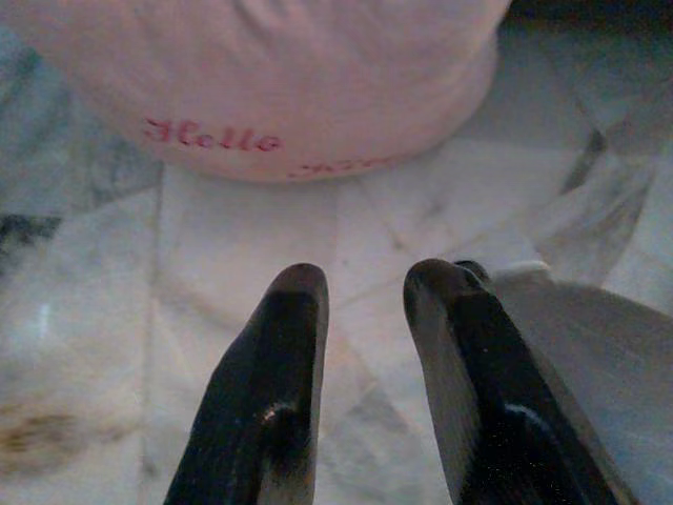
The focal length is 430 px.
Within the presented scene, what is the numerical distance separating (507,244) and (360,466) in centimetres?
37.5

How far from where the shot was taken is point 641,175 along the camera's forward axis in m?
0.588

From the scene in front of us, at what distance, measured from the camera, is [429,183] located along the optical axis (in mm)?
607

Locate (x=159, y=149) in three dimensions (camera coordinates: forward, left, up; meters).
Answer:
(0.477, 0.202, 0.112)

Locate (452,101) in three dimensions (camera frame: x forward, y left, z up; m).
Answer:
(0.402, -0.106, 0.140)

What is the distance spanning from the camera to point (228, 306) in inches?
24.54

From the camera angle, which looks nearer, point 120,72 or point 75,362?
point 120,72

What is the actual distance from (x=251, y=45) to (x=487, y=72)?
23.0 centimetres

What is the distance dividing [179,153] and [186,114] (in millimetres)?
90

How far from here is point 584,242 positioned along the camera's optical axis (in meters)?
0.589

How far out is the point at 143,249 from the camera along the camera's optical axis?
2.073ft

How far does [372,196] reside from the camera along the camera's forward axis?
614 millimetres

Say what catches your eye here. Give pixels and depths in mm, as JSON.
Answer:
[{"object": "pink pillow", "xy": [274, 85], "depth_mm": 352}]

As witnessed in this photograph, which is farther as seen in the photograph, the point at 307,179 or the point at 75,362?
the point at 75,362

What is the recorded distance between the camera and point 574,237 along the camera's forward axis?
1.934 ft

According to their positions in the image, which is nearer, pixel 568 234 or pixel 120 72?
pixel 120 72

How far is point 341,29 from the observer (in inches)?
12.18

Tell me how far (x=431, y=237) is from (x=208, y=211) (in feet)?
1.064
